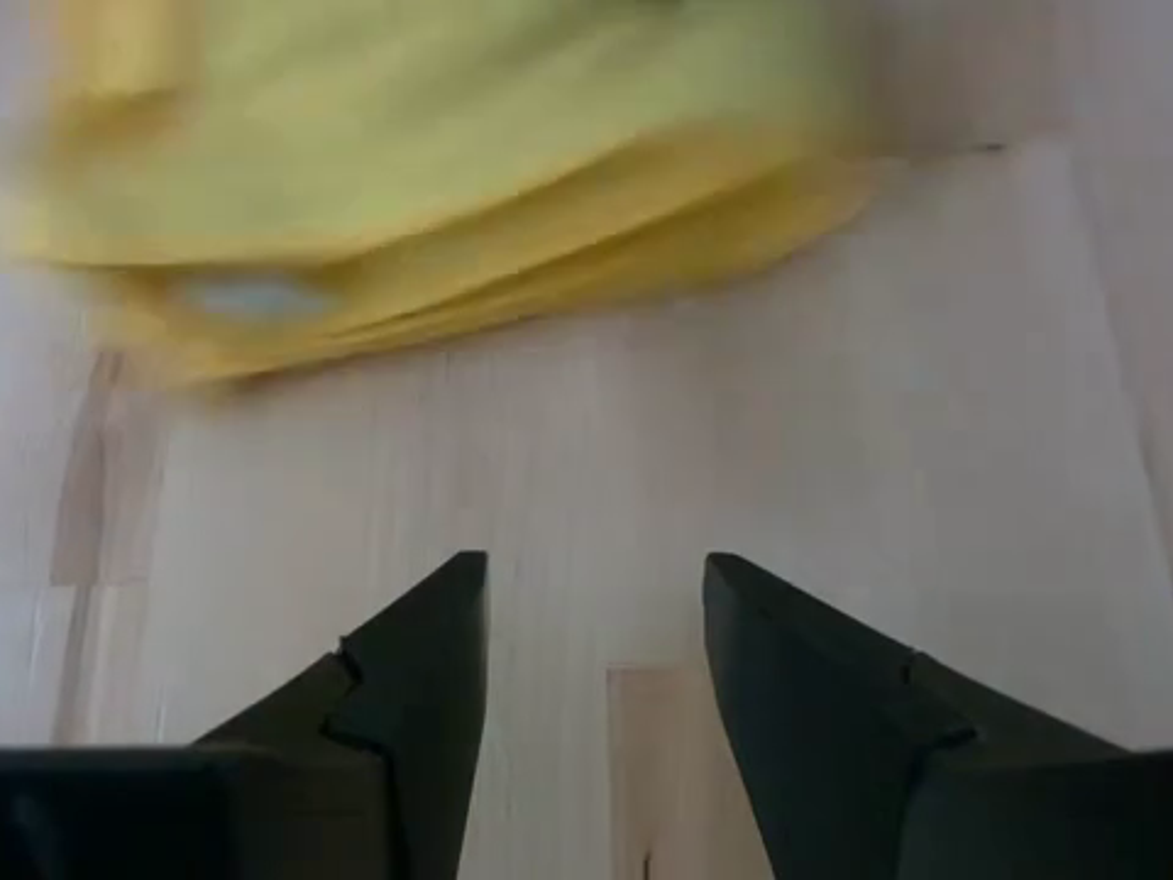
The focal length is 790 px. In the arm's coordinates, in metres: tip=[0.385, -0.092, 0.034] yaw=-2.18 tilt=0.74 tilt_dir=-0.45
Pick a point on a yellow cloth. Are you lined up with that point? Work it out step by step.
Yellow cloth: at (487, 162)
Where the gripper would land if lowered vertically: (609, 617)
Error right in the image ≈ -0.018 m
Error up in the image ≈ 0.082 m
Image right, in the arm's axes = (cos(yaw), sin(yaw)) = (cos(-2.18), sin(-2.18)) = (-0.572, -0.820)
Image up, in the arm's axes = (-sin(yaw), cos(yaw)) = (0.820, -0.572)
Move = error right × image right + error up × image up = -0.018 × (-0.572, -0.820) + 0.082 × (0.820, -0.572) = (0.078, -0.032) m
Target = tip + move = (0.385, -0.092) + (0.078, -0.032) = (0.463, -0.124) m
Length of the move = √(0.078² + (-0.032)²) = 0.084 m
Lined up (within 0.02 m)? 0.084 ≥ 0.02, so no
